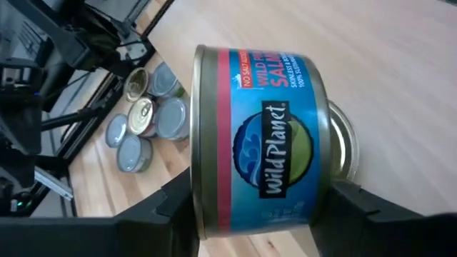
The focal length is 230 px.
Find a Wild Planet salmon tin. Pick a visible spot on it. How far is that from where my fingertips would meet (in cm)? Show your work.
Where the fingertips would meet: at (254, 170), depth ~ 10.9 cm
Wild Planet salmon tin: at (262, 165), depth ~ 7.2 cm
Ahead = object depth - fingertip depth = 7.2 - 10.9 = -3.7 cm
Right of the fingertips ~ -0.1 cm
Down from the fingertips ~ -0.8 cm
Total distance = sqrt(ahead**2 + right**2 + down**2) = sqrt((-3.7)**2 + (-0.1)**2 + (-0.8)**2) = 3.8 cm
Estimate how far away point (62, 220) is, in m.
0.035
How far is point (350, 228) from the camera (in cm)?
6.7
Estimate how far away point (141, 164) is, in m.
0.491
